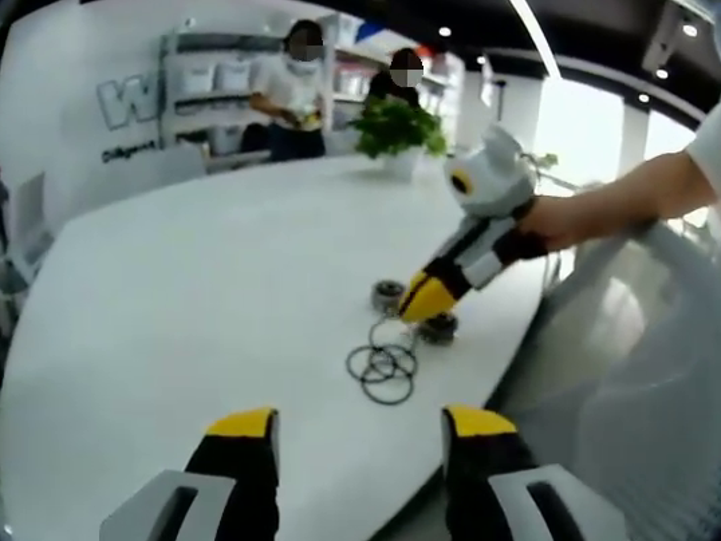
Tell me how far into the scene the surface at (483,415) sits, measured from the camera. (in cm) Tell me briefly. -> From the viewpoint of this photo, the surface at (483,415) is 9.2 centimetres away.
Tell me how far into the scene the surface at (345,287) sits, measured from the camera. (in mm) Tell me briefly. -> The surface at (345,287) is at a depth of 350 millimetres.
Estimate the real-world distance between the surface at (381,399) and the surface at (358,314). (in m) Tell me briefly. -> distance from the surface at (381,399) to the surface at (358,314) is roughly 0.113 metres
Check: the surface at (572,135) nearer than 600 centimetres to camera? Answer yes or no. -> Yes
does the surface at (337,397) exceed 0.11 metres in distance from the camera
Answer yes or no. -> Yes
